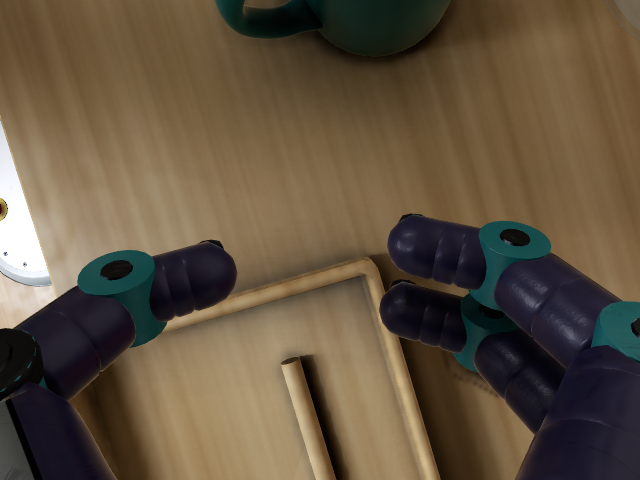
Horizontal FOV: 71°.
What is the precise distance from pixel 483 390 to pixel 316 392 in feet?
0.284

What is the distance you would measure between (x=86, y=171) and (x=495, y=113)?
21.5 cm

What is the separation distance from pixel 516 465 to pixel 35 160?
301mm

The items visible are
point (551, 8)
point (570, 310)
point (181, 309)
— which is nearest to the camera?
point (570, 310)

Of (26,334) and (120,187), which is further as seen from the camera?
(120,187)

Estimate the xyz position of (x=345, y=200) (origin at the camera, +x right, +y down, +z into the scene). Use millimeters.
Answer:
(13, -21, 233)

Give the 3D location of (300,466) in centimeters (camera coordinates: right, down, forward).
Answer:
(-1.0, 11.8, 23.5)

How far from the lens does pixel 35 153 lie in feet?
0.787

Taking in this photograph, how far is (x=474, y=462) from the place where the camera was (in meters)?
0.236

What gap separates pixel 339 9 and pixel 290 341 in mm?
156

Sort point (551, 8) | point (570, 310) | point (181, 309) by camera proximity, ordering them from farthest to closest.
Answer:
point (551, 8)
point (181, 309)
point (570, 310)

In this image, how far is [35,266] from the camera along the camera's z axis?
2.749 ft

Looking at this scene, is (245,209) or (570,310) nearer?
(570,310)

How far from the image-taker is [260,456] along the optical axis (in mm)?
236

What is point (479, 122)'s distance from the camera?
0.750 ft

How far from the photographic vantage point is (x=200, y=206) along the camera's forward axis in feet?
0.777

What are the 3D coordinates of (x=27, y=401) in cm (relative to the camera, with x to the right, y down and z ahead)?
(-4.4, 2.4, 6.7)

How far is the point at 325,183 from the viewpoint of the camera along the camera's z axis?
0.766ft

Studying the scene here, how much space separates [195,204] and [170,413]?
0.111 m

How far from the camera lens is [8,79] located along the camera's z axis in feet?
0.784

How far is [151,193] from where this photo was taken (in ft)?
0.780

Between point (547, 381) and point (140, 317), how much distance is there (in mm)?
81
